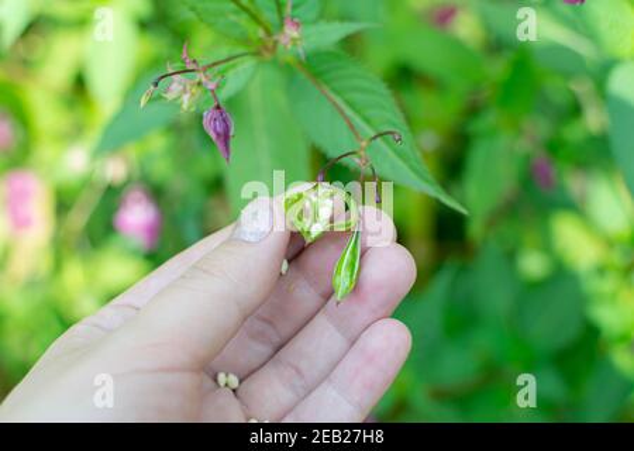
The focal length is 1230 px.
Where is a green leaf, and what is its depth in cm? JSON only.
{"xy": [365, 119], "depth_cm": 44.7}
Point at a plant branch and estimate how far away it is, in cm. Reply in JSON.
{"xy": [202, 68], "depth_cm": 42.0}
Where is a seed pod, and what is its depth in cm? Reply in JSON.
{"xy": [347, 267], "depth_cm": 42.7}
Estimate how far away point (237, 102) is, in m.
0.497
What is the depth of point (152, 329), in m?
0.406
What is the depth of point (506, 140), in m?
0.603
